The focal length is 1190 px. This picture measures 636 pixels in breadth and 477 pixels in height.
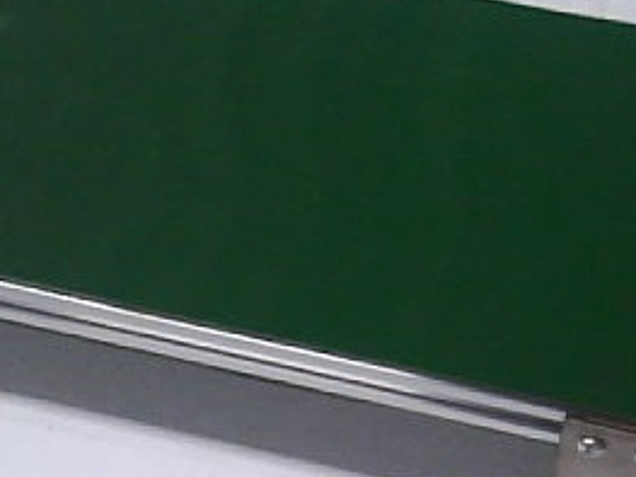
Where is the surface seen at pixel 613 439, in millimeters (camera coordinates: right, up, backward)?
(79, -54, -313)

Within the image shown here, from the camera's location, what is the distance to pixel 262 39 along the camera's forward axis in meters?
0.401

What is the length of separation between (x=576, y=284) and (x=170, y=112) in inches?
5.49

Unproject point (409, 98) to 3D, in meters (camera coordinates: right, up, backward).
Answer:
(0.029, 0.045, -0.382)

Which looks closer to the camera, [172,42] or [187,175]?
[187,175]

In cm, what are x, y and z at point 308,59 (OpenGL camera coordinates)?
(-0.3, 5.8, -39.4)

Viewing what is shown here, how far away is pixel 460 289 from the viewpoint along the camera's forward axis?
337mm

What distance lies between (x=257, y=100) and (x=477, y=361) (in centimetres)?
11.7

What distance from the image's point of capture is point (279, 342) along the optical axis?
1.085 feet

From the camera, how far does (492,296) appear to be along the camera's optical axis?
0.335 metres

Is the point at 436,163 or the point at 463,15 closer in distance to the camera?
the point at 436,163

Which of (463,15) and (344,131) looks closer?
(344,131)

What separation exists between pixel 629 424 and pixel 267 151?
0.457 ft

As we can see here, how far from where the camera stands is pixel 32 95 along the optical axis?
0.391 m

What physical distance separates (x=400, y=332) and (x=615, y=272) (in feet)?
0.214

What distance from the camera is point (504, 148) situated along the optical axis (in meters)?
0.368

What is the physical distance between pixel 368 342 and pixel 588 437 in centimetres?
6.5

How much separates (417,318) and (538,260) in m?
0.041

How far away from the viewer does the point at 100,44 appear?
0.403 meters

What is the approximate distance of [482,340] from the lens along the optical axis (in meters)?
0.327

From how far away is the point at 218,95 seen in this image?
15.24 inches
